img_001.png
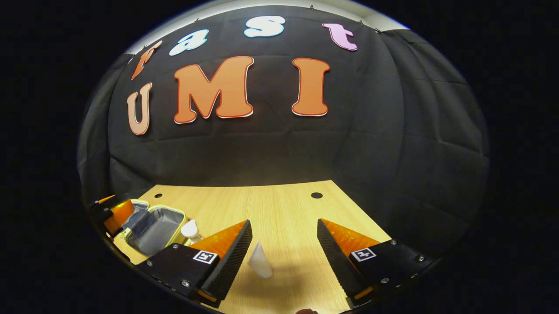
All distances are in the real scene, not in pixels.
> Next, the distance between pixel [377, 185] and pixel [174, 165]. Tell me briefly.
It's about 42.2 in.
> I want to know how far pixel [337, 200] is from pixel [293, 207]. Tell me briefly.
~7.2 in
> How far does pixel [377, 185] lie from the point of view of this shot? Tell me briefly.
It's 24.0 in away.
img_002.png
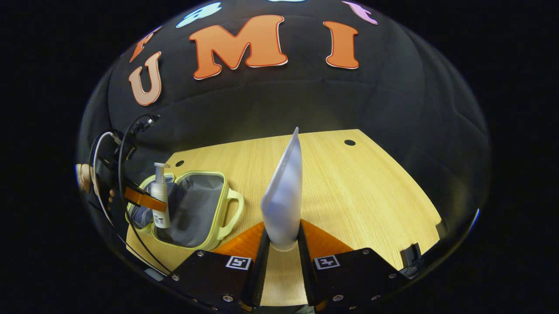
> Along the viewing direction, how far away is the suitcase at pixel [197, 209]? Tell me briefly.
13.8 in or so.
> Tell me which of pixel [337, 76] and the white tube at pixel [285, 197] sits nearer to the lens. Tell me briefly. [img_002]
That's the white tube at pixel [285, 197].
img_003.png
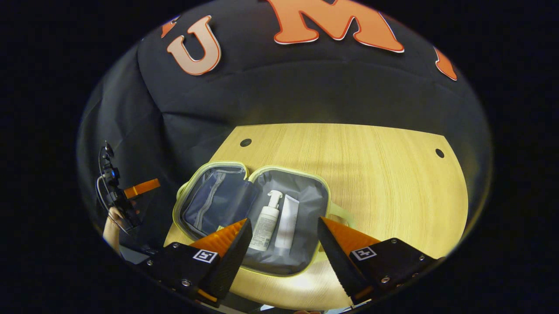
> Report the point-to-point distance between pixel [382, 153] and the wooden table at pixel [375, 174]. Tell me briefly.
4.1 in or so.
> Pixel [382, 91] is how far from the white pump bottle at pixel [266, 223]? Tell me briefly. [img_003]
The distance is about 21.5 in.
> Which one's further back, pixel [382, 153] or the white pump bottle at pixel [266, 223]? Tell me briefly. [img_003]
I'd go with pixel [382, 153].
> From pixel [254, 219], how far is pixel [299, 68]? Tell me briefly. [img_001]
~26.4 in
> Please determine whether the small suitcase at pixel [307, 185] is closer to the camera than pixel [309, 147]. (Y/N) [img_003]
Y.
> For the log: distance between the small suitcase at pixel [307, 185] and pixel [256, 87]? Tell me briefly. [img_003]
15.9 in
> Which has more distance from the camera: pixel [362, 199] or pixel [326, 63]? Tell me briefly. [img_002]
That's pixel [326, 63].
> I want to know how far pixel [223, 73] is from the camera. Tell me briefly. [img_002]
15.4 in.
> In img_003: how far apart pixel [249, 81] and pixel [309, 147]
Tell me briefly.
That's roughly 13.5 in.
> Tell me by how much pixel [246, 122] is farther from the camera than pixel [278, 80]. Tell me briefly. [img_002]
About 5.3 in.
